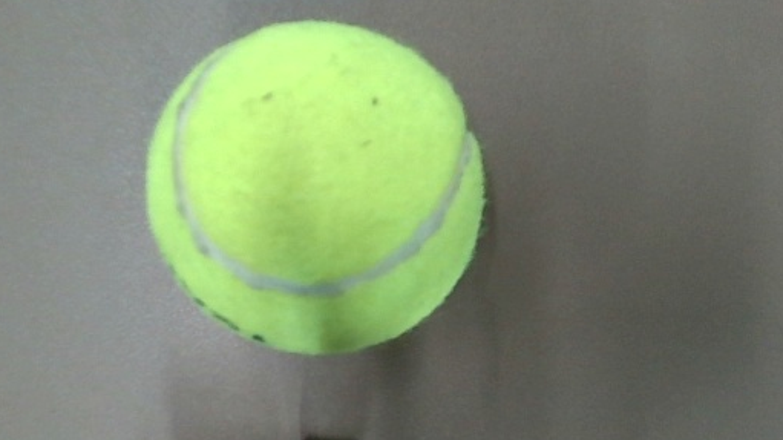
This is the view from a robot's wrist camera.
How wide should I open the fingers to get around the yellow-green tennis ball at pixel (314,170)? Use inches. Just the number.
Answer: 2.1
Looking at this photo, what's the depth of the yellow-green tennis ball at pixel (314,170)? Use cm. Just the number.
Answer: 8.6
